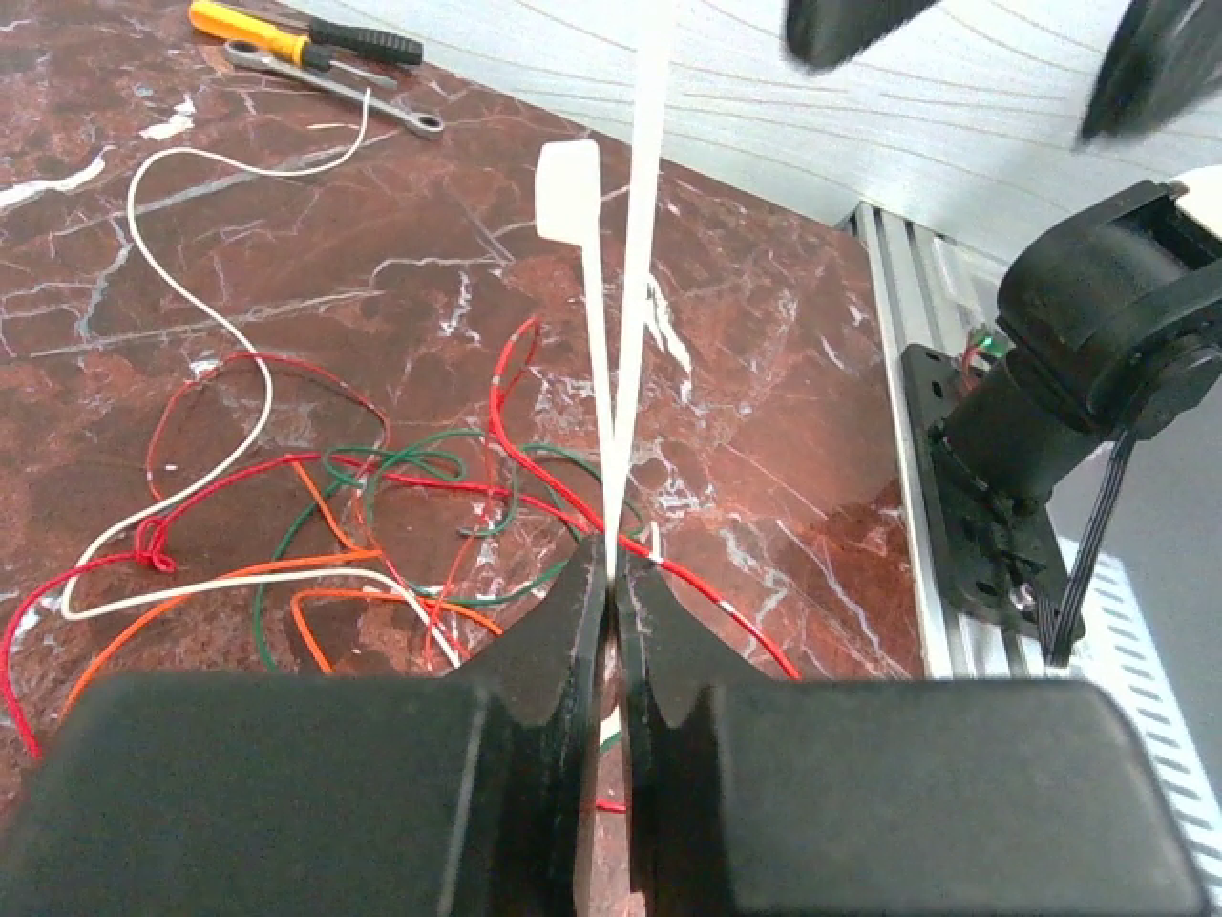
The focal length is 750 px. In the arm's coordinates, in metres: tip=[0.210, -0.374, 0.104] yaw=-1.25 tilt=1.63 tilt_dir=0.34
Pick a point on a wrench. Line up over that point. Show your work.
Wrench: at (243, 56)
Where the gripper would land: (477, 752)
Offset right in the picture ≈ -0.194 m
Offset up in the picture ≈ 0.391 m
Picture right, in the arm's axes = (cos(yaw), sin(yaw)) = (cos(-1.25), sin(-1.25)) = (0.315, -0.949)
Picture up, in the arm's axes = (-sin(yaw), cos(yaw)) = (0.949, 0.315)
Move = offset right × picture right + offset up × picture up = -0.194 × (0.315, -0.949) + 0.391 × (0.949, 0.315) = (0.310, 0.307) m
New position = tip + move = (0.210, -0.374) + (0.310, 0.307) = (0.520, -0.067) m
Distance to move = √(0.310² + 0.307²) = 0.436 m
Already lined up (within 0.02 m)? 0.436 ≥ 0.02, so no
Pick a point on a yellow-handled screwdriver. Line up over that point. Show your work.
Yellow-handled screwdriver: at (316, 58)
Where the gripper would land: (477, 752)
Offset right in the picture ≈ -0.156 m
Offset up in the picture ≈ 0.408 m
Picture right, in the arm's axes = (cos(yaw), sin(yaw)) = (cos(-1.25), sin(-1.25)) = (0.315, -0.949)
Picture up, in the arm's axes = (-sin(yaw), cos(yaw)) = (0.949, 0.315)
Move = offset right × picture right + offset up × picture up = -0.156 × (0.315, -0.949) + 0.408 × (0.949, 0.315) = (0.338, 0.277) m
New position = tip + move = (0.210, -0.374) + (0.338, 0.277) = (0.548, -0.097) m
Distance to move = √(0.338² + 0.277²) = 0.437 m
Already lined up (within 0.02 m)? 0.437 ≥ 0.02, so no
